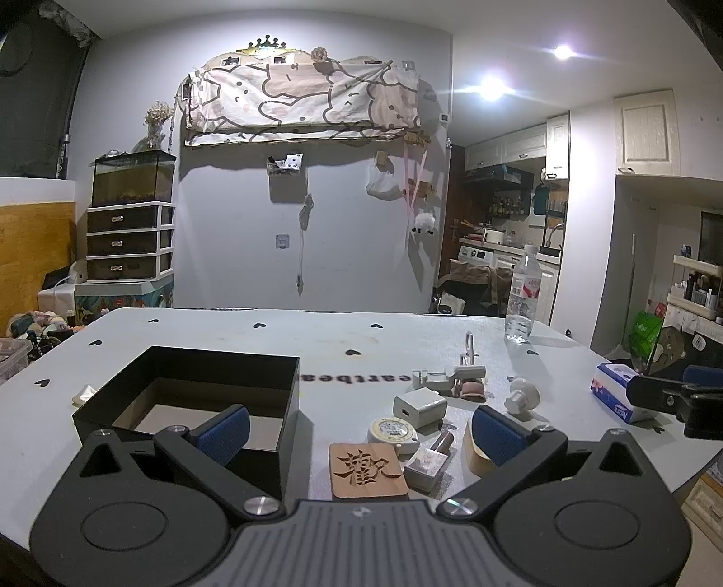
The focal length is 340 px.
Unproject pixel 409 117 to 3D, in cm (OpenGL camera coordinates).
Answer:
(19.6, 84.4, -114.4)

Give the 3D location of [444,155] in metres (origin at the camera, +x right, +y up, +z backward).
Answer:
(0.359, 0.742, -1.268)

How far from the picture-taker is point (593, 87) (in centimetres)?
116.4

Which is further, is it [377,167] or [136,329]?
[377,167]

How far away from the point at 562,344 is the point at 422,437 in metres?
0.569

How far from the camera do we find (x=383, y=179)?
4.164 ft

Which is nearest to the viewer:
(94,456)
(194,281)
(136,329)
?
(94,456)

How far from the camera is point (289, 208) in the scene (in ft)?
4.128

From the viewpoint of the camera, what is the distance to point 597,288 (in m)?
1.595

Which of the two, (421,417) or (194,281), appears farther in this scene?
(194,281)

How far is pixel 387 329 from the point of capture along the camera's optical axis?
728mm

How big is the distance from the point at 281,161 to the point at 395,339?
2.998 feet

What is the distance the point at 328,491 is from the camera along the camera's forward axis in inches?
10.89

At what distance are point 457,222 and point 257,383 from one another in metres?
3.444

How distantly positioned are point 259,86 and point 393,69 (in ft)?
1.819

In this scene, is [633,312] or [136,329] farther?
[633,312]

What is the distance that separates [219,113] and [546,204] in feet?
8.721

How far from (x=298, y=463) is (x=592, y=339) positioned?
1935 mm

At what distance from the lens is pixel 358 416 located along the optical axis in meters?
0.403

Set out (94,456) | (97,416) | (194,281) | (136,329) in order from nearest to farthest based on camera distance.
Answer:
(94,456) < (97,416) < (136,329) < (194,281)

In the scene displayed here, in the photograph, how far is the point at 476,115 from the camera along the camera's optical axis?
2.204 m

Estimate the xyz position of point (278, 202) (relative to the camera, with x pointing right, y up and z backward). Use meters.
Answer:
(-0.326, 0.502, -1.243)

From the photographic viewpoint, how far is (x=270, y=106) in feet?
3.518
